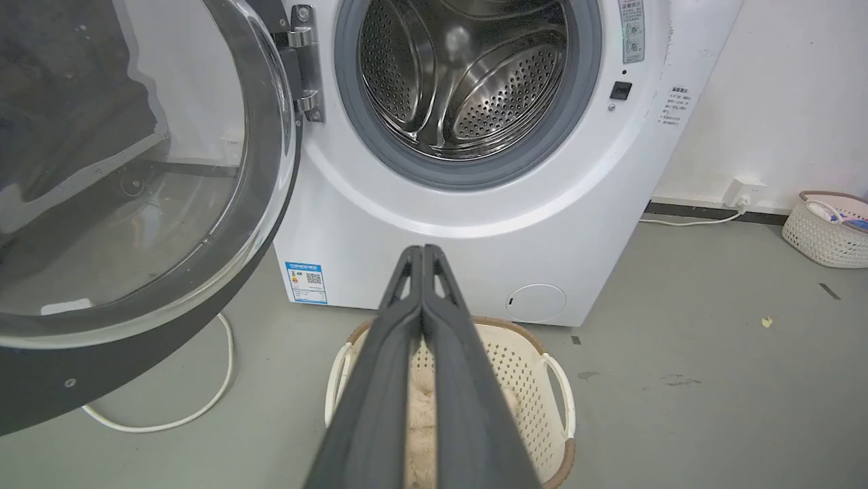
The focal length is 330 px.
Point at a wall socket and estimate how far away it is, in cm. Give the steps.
Position in the image: (746, 187)
Edges: (735, 206), (753, 177)
Span in pixels = √((753 − 735)² + (206 − 177)²) = 34 px
Actual span ≈ 10.5 cm
Distance from the camera = focal length × actual span ÷ span in pixels = 330 × 10.5 ÷ 34 = 101.9 cm
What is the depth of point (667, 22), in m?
0.363
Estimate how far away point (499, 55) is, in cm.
71.9
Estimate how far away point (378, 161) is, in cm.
50.5
